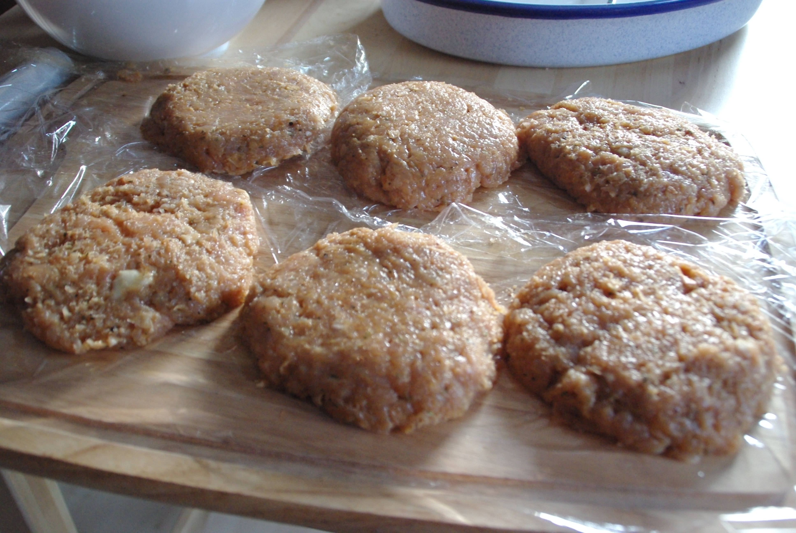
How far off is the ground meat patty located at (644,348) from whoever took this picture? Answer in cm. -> About 27.1 centimetres.
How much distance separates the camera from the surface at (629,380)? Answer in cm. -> About 26.4 centimetres.
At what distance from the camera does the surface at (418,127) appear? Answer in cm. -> About 36.7 centimetres.
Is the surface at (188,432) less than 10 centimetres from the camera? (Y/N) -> N.
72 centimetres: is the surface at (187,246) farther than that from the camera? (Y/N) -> N.
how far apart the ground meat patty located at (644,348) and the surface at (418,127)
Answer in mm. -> About 153 millimetres.
